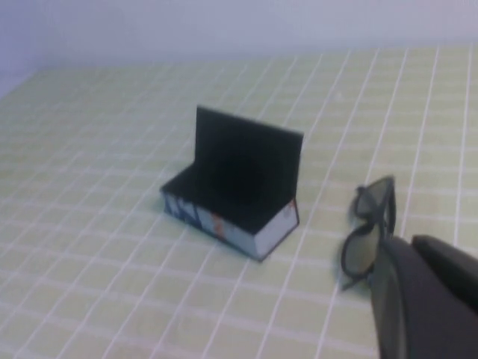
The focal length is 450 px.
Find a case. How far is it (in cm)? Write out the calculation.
Location: (235, 183)
Edge pixels: (215, 237), (266, 124)
Size in pixels = √((266 − 215)² + (237 − 124)²) = 124 px
Real size ≈ 14.0 cm
Depth = focal length × real size ÷ size in pixels = 450 × 14.0 ÷ 124 = 50.8 cm
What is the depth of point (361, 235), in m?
0.456
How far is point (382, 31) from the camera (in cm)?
78.7
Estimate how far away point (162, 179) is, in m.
0.649
